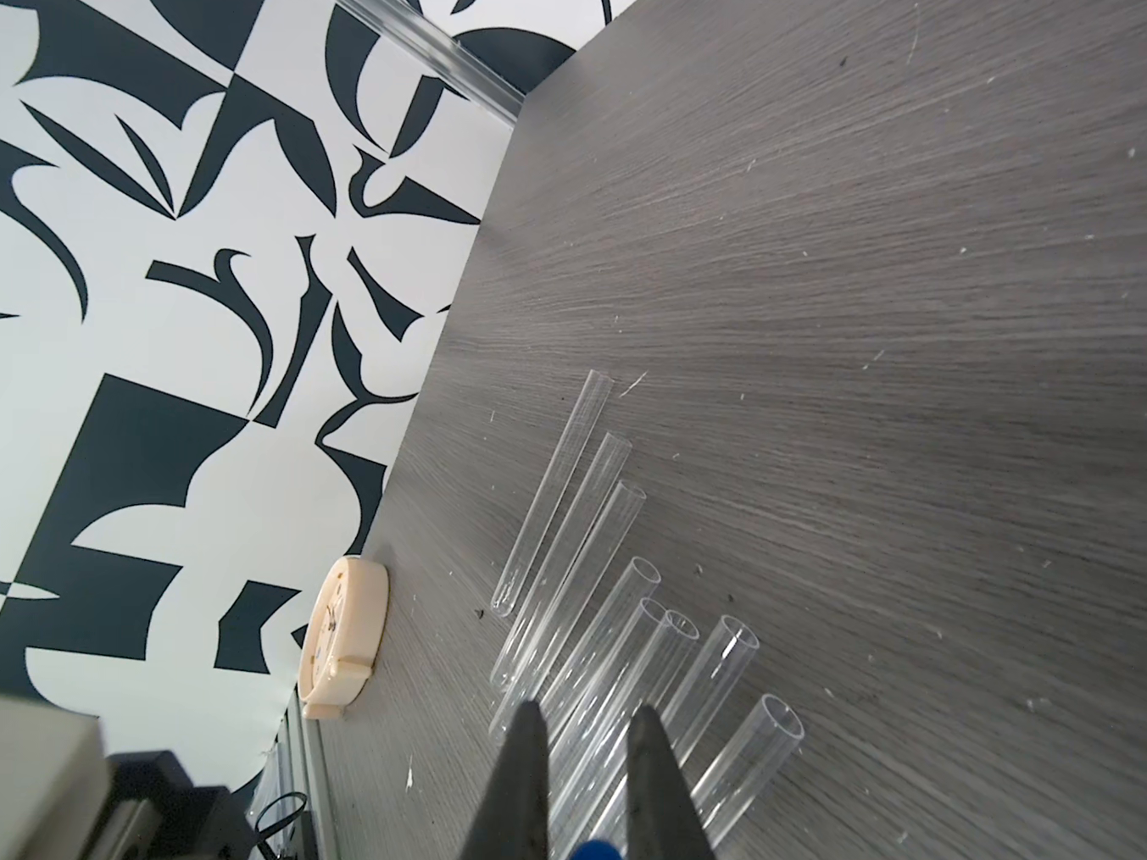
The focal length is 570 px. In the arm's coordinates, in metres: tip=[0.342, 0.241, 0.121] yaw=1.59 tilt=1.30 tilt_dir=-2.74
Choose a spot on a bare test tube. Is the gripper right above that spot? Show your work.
Bare test tube: at (582, 417)
Going straight down, the gripper lands at: (612, 730)
Error right in the image ≈ -0.159 m
Error up in the image ≈ 0.194 m
Image right, in the arm's axes = (cos(yaw), sin(yaw)) = (cos(1.59), sin(1.59)) = (-0.019, 1.000)
Image up, in the arm's axes = (-sin(yaw), cos(yaw)) = (-1.000, -0.019)
Move = error right · image right + error up · image up = -0.159 · (-0.019, 1.000) + 0.194 · (-1.000, -0.019) = (-0.191, -0.163) m
Goal = tip + move = (0.342, 0.241) + (-0.191, -0.163) = (0.151, 0.078) m
Distance to move = √((-0.191)² + (-0.163)²) = 0.251 m
Lined up (within 0.02 m)? 0.251 ≥ 0.02, so no
